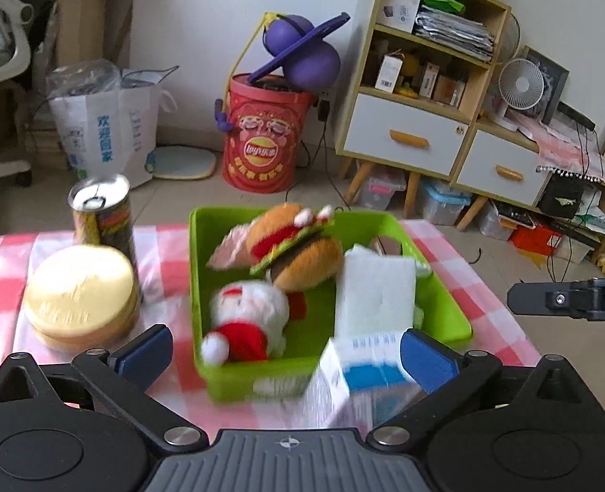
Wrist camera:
How much distance separates the camera from the surface at [9, 371]?
Answer:
~67 millimeters.
Does the camera see the surface at [423, 292] at a greater distance than the surface at [117, 12]? True or false?
Answer:
False.
Range to the surface at [505, 329]?
Answer:
~418 millimeters.
Could you check which is nearer to the camera, the surface at [62, 201] or the surface at [513, 241]?
Answer:
The surface at [62, 201].
Depth to the surface at [308, 470], please.
Answer:
~50 millimeters.
Estimate, in the real 3D scene, the distance from the surface at [62, 201] to the surface at [9, 371].
Answer:
~1102 millimeters.
